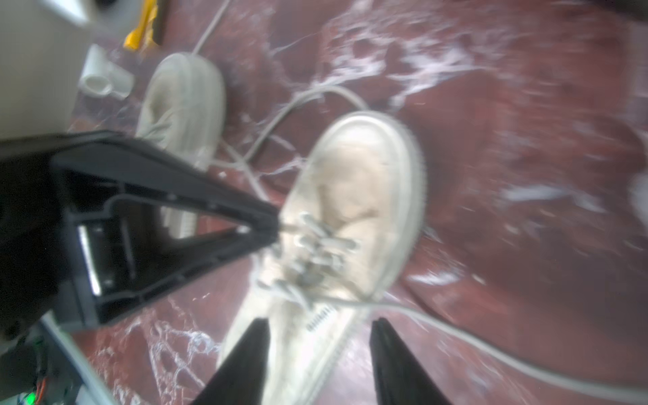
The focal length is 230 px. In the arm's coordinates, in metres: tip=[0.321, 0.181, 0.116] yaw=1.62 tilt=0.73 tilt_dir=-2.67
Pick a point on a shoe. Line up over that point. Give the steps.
Shoe: at (352, 211)
Going straight down, the gripper lands at: (351, 299)
Gap right in the image ≈ -0.001 m
Gap up in the image ≈ 0.057 m
Image right, in the arm's axes = (cos(yaw), sin(yaw)) = (cos(1.62), sin(1.62)) = (-0.049, 0.999)
Image up, in the arm's axes = (-sin(yaw), cos(yaw)) = (-0.999, -0.049)
Move = gap right × image right + gap up × image up = -0.001 × (-0.049, 0.999) + 0.057 × (-0.999, -0.049) = (-0.057, -0.004) m
New position = tip + move = (0.321, 0.181) + (-0.057, -0.004) = (0.264, 0.177) m
Distance to move = √((-0.057)² + (-0.004)²) = 0.057 m
Lined up before the move (within 0.02 m)? 0.057 ≥ 0.02, so no
